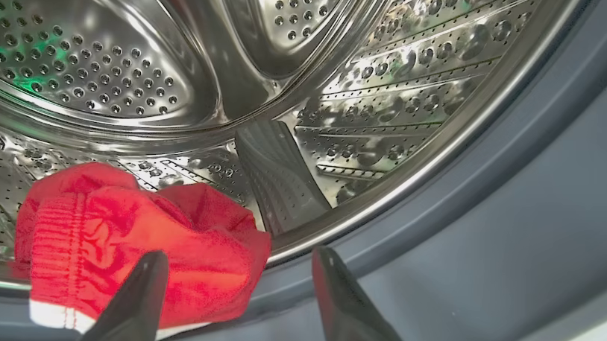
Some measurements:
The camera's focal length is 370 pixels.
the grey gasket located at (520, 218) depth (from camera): 6 in.
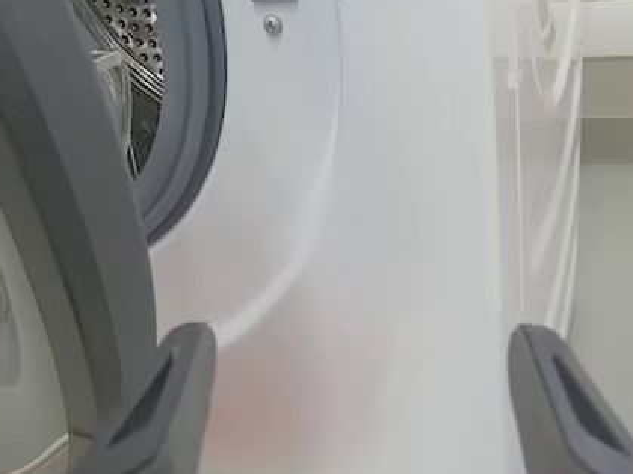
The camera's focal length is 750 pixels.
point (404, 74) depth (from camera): 13 in.
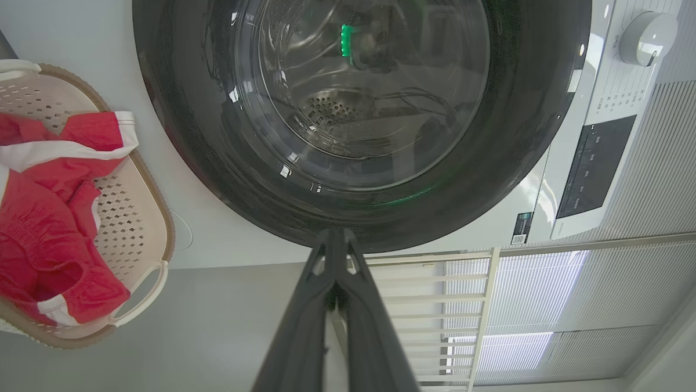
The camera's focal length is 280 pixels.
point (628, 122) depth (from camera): 18 in.
